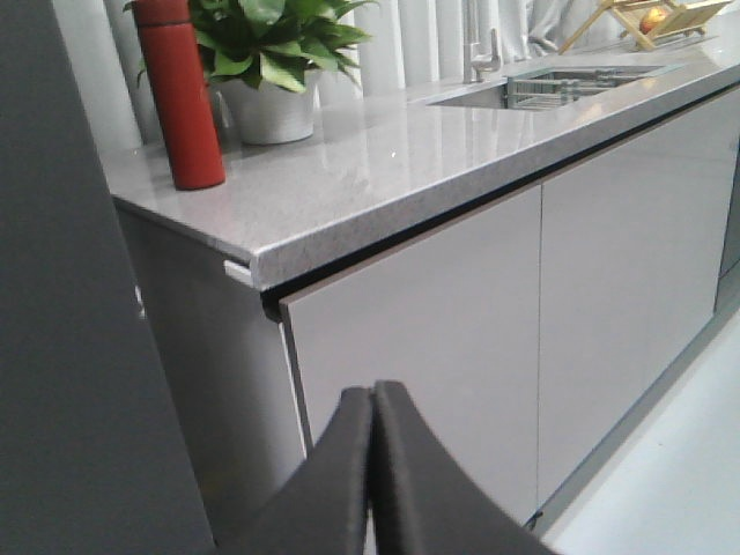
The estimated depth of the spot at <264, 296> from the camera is 0.633 metres.
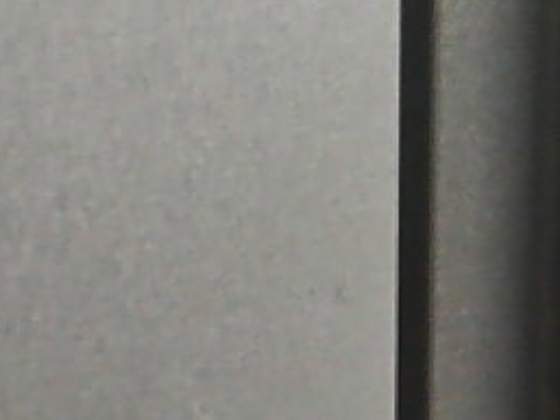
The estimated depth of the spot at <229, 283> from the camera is 0.143 metres.
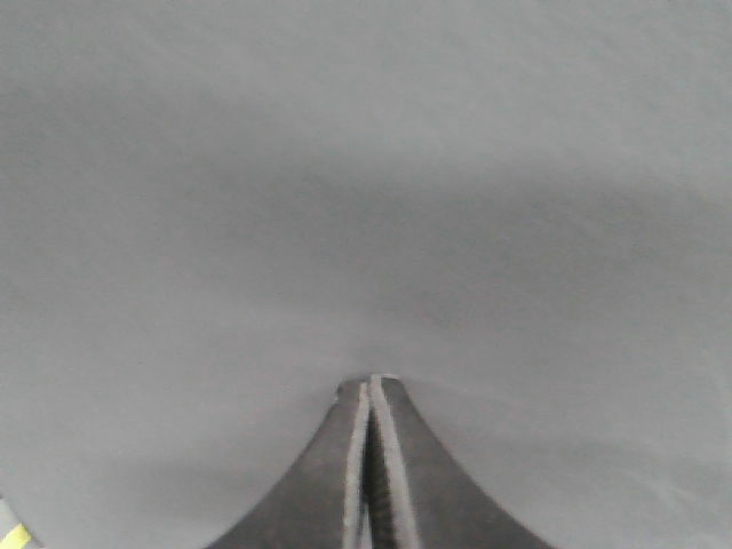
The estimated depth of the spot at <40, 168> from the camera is 0.116 metres.
